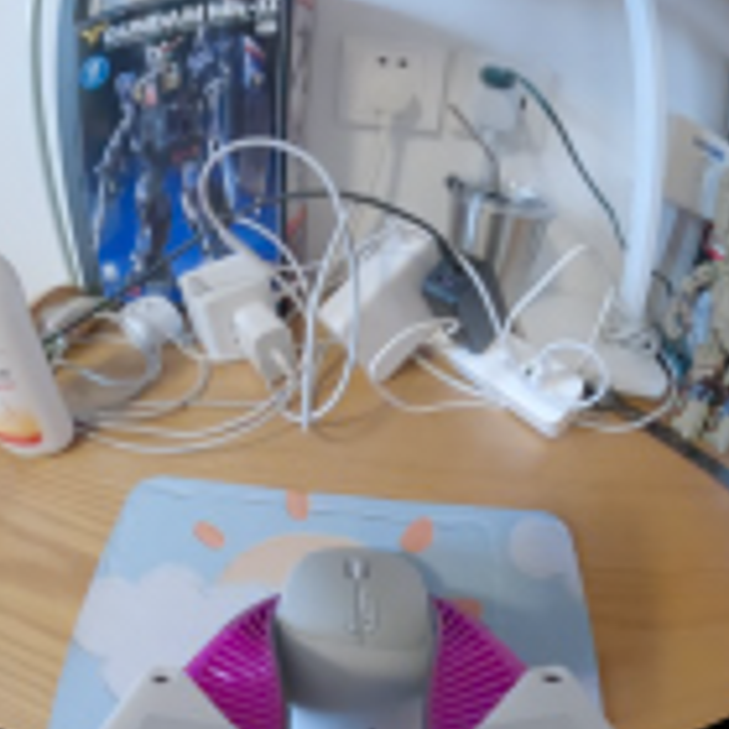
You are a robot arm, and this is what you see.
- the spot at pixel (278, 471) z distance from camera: 10.3 in
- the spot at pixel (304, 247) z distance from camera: 16.5 in
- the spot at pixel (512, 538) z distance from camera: 9.0 in
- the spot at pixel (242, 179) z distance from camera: 12.9 in
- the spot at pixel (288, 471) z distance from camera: 10.3 in
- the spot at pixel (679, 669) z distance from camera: 6.2 in
